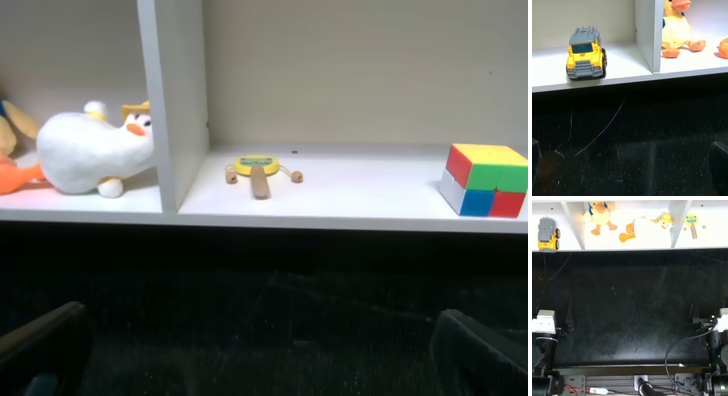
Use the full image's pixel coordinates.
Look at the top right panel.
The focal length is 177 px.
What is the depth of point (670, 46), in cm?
34.1
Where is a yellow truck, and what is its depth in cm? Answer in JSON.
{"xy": [586, 53], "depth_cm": 25.4}
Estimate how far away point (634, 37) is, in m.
0.438
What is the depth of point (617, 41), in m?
0.445
